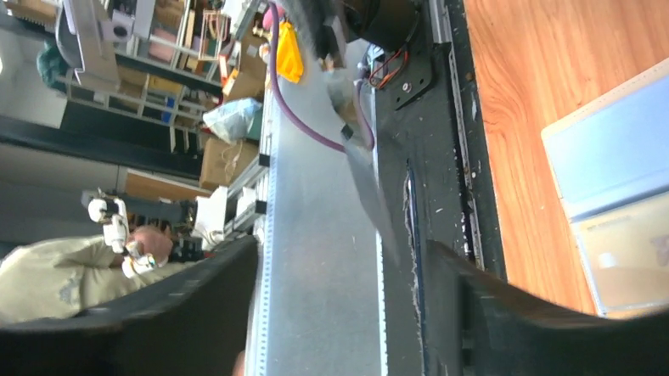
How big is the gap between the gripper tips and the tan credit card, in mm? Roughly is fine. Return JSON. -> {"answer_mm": 181}
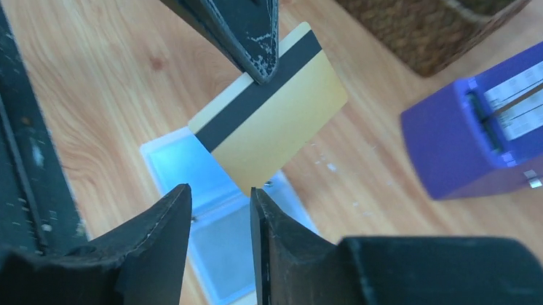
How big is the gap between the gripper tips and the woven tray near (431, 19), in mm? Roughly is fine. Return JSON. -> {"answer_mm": 287}
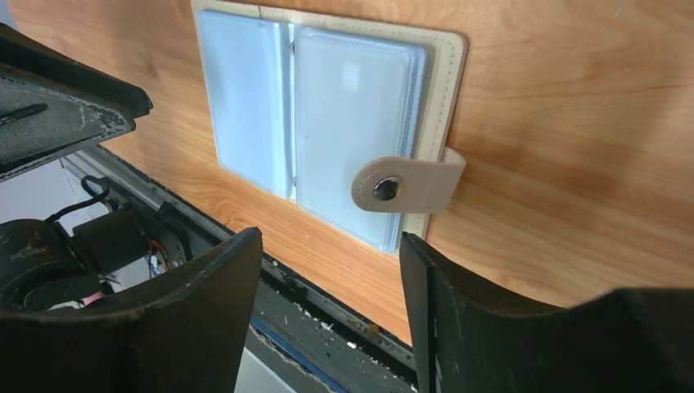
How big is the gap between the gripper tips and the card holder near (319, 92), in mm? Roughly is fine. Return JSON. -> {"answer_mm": 65}
